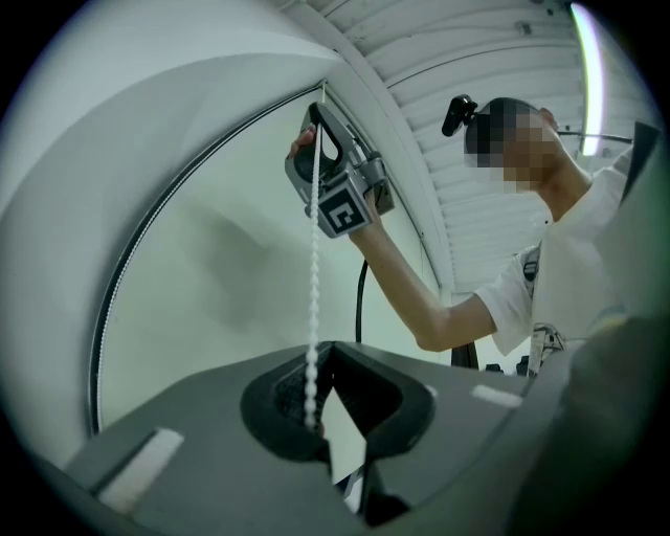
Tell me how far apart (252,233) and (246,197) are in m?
0.080

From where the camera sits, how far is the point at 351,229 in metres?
0.193

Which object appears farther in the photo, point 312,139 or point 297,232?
point 297,232

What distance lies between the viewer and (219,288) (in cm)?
22.7

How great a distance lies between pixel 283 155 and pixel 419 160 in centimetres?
127.7

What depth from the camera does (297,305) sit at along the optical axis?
0.340 metres

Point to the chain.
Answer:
(312,293)

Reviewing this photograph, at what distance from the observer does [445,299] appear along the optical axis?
2.526 m

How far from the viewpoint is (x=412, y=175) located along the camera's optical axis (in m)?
1.097

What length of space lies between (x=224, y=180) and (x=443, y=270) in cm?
285.0

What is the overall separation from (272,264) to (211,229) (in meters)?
0.131

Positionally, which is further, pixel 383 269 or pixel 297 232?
pixel 297 232

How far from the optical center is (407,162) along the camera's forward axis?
101.8 centimetres

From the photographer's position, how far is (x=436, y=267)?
2.156m

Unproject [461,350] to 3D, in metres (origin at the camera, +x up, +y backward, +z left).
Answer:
(-1.361, -1.981, -2.088)

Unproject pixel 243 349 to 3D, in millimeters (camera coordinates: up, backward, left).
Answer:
(-144, -236, 156)

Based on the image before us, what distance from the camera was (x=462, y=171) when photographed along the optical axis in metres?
1.103

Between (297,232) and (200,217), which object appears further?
(297,232)
